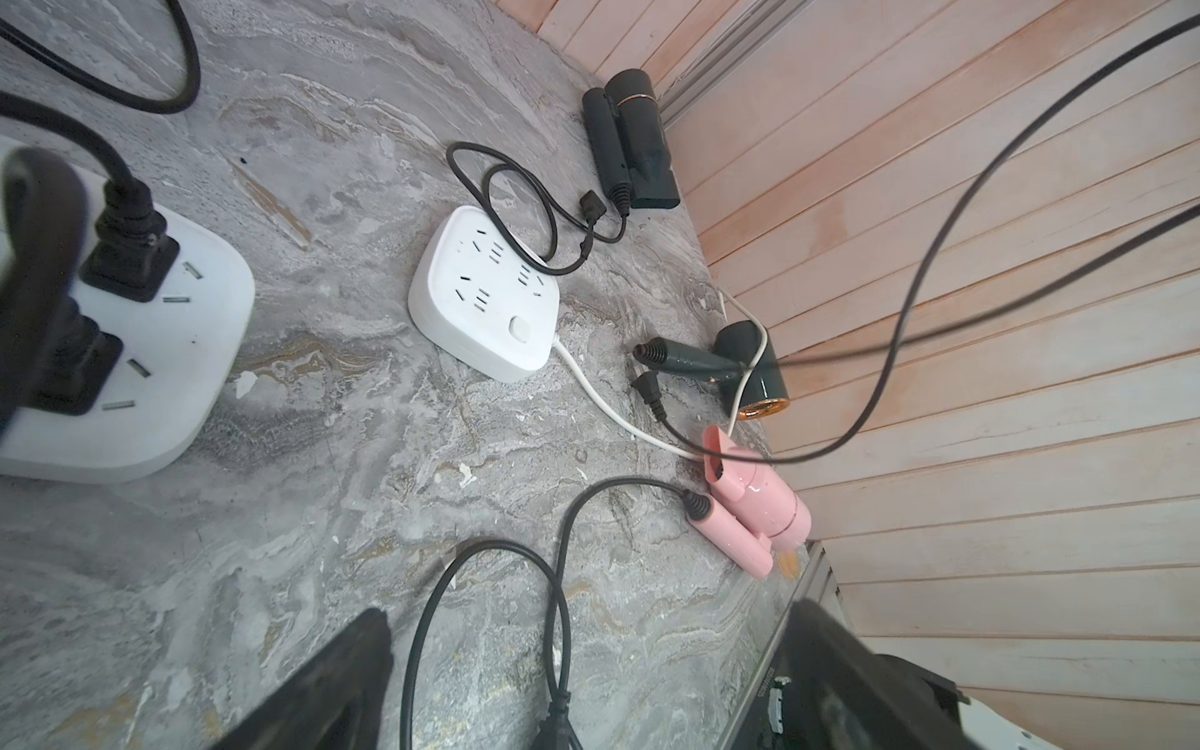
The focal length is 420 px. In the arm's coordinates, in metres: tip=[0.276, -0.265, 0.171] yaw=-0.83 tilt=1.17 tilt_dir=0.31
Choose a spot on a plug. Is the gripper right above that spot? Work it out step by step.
Plug: pixel (135, 254)
Spot straight below the gripper: (349, 631)
Offset right in the image ≈ -0.112 m
Offset up in the image ≈ 0.101 m
Image right, in the arm's axes = (cos(yaw), sin(yaw)) = (cos(-0.83), sin(-0.83)) = (0.675, -0.738)
Image up, in the arm's axes = (-sin(yaw), cos(yaw)) = (0.738, 0.675)
Move = offset right × image right + offset up × image up = -0.112 × (0.675, -0.738) + 0.101 × (0.738, 0.675) = (-0.001, 0.151) m
Goal = tip + move = (0.276, -0.265) + (-0.001, 0.151) = (0.275, -0.114) m
Distance to move = √((-0.001)² + 0.151²) = 0.151 m
Lined up (within 0.02 m)? 0.151 ≥ 0.02, so no
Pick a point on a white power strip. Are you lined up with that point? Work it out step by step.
White power strip: pixel (481, 300)
Spot straight below the gripper: (349, 631)
Offset right in the image ≈ 0.020 m
Offset up in the image ≈ 0.170 m
Image right, in the arm's axes = (cos(yaw), sin(yaw)) = (cos(-0.83), sin(-0.83)) = (0.675, -0.738)
Image up, in the arm's axes = (-sin(yaw), cos(yaw)) = (0.738, 0.675)
Move = offset right × image right + offset up × image up = 0.020 × (0.675, -0.738) + 0.170 × (0.738, 0.675) = (0.139, 0.100) m
Goal = tip + move = (0.276, -0.265) + (0.139, 0.100) = (0.415, -0.165) m
Distance to move = √(0.139² + 0.100²) = 0.171 m
Lined up (within 0.02 m)? 0.171 ≥ 0.02, so no
